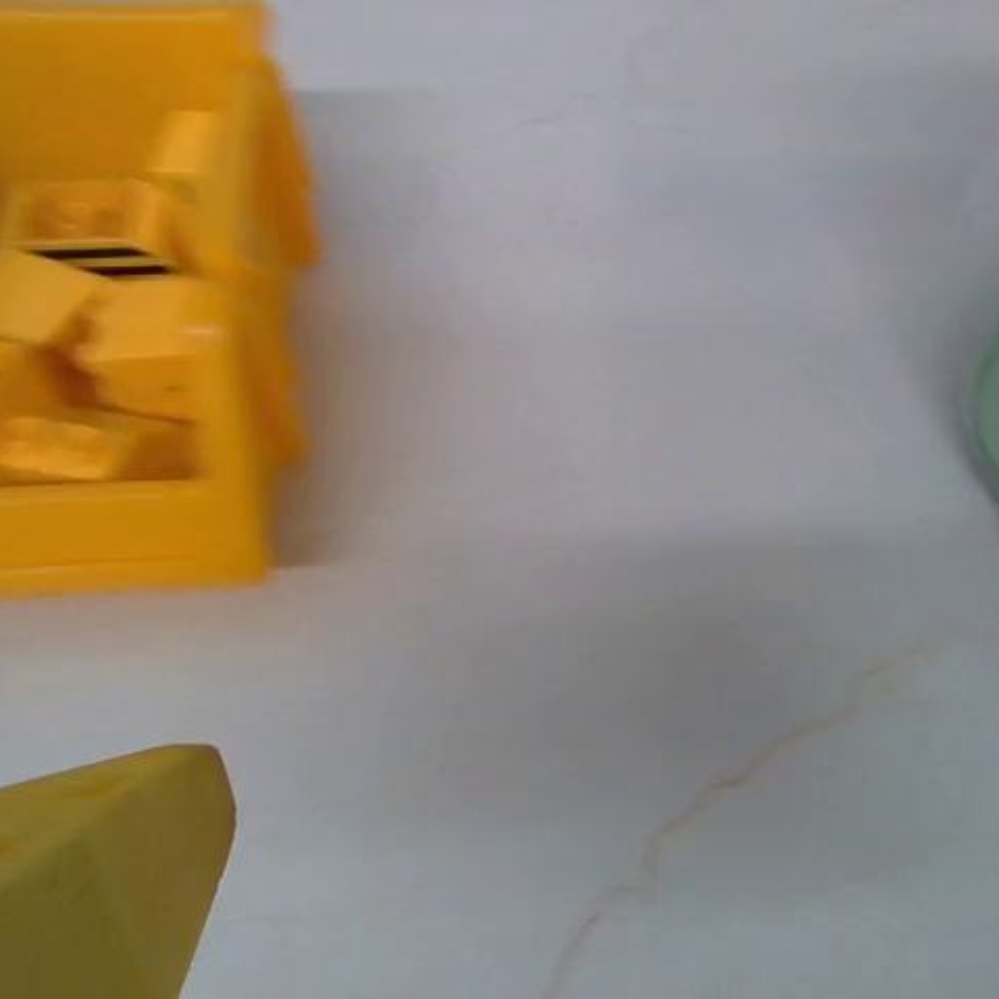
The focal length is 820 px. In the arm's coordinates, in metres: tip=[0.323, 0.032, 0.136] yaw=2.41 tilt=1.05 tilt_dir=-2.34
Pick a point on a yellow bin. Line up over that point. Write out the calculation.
Yellow bin: pixel (111, 554)
Where the gripper would land: (600, 915)
Error right in the image ≈ -0.124 m
Error up in the image ≈ 0.073 m
Image right, in the arm's axes = (cos(yaw), sin(yaw)) = (cos(2.41), sin(2.41)) = (-0.744, 0.668)
Image up, in the arm's axes = (-sin(yaw), cos(yaw)) = (-0.668, -0.744)
Move = error right × image right + error up × image up = -0.124 × (-0.744, 0.668) + 0.073 × (-0.668, -0.744) = (0.043, -0.137) m
Target = tip + move = (0.323, 0.032) + (0.043, -0.137) = (0.366, -0.105) m
Distance to move = √(0.043² + (-0.137)²) = 0.144 m
Lined up before the move (within 0.02 m)? 0.144 ≥ 0.02, so no
